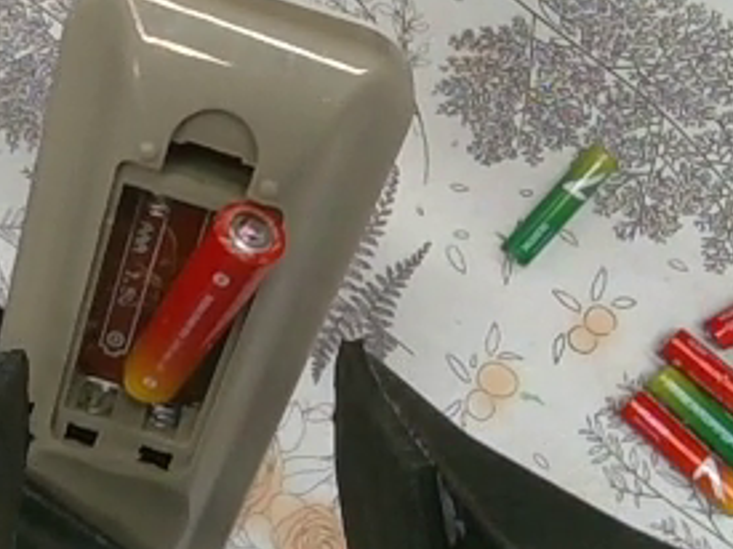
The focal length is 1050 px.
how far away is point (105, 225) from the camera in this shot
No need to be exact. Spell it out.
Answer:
One hundred forty-six millimetres.
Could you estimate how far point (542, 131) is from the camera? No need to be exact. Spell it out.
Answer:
Three hundred fifty millimetres.
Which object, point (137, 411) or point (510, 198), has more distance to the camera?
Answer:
Point (510, 198).
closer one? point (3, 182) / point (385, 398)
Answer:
Point (385, 398).
